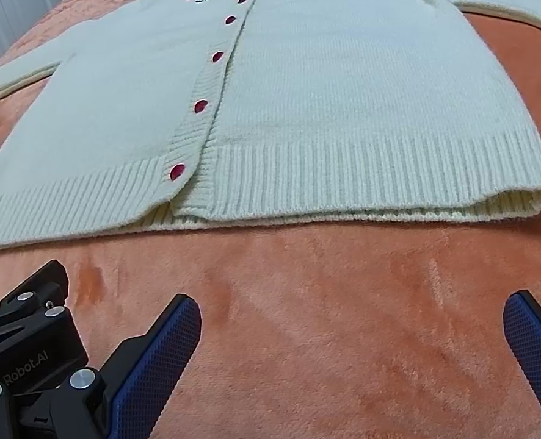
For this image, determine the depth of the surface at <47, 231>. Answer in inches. Approx. 9.7in
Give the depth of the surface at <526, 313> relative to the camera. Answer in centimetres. Approx. 8.4cm
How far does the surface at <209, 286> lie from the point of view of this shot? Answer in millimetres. Approx. 204mm
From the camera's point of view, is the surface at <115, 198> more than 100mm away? Yes
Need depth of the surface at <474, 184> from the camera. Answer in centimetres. Approx. 18.9cm
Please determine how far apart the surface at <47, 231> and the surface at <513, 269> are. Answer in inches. Approx. 11.9in
